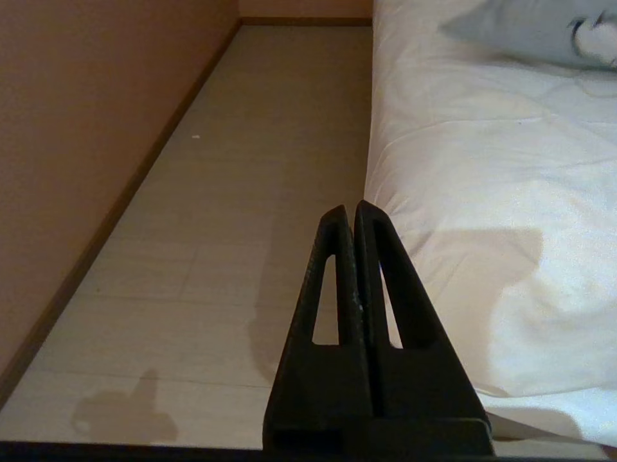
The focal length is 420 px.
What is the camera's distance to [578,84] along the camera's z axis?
508mm

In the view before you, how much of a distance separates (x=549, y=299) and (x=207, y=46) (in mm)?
1749

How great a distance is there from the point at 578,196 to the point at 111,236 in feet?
3.616

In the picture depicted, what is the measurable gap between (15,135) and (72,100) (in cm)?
19.5

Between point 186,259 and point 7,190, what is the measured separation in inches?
16.02

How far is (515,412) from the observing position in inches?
18.71

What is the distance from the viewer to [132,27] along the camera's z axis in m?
1.215

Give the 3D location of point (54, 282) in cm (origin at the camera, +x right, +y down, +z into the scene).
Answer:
(-58.8, 11.9, 97.0)

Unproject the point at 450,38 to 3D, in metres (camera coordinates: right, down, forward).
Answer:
(0.215, -0.291, 0.630)

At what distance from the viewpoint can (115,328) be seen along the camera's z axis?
3.124 feet

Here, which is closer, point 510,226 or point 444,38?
point 510,226

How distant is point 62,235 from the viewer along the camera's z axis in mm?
984

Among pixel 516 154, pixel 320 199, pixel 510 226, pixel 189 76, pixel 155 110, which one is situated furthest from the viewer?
pixel 189 76

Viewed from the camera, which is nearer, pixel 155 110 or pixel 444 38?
pixel 444 38

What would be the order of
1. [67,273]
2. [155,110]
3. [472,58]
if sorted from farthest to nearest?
[155,110]
[67,273]
[472,58]

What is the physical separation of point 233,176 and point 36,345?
2.209ft

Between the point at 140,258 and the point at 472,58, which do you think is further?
the point at 140,258

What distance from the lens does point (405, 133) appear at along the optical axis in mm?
493

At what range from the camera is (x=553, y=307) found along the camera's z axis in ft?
1.280

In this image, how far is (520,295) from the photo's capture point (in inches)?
15.34

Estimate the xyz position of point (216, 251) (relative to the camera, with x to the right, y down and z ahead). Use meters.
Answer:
(-0.239, 0.056, 1.093)

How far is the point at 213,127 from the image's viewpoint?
58.56 inches

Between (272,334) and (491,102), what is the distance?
64.7cm
